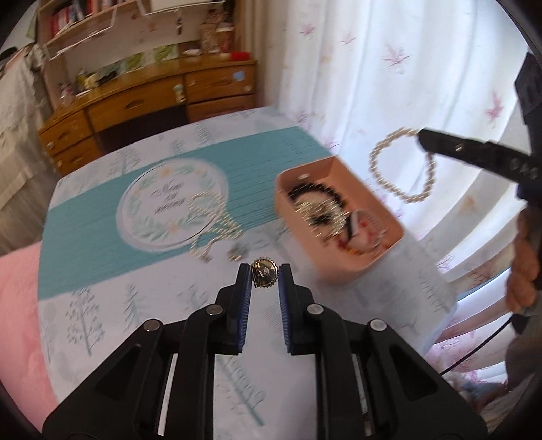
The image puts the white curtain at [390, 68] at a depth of 29.1 centimeters.
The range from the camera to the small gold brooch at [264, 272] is 12.5 centimeters.
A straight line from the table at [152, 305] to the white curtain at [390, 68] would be 57.8 centimeters long.
